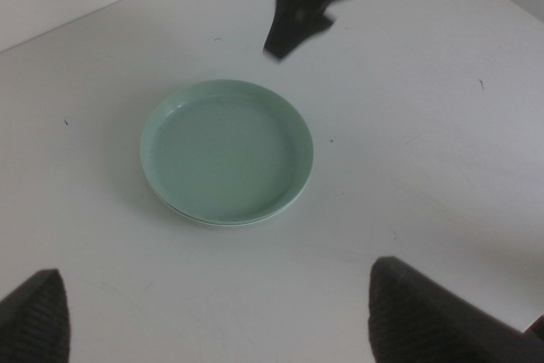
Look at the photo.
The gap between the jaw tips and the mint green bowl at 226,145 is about 44.4 centimetres.
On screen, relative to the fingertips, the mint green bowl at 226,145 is higher.
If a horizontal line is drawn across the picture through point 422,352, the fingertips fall above it.
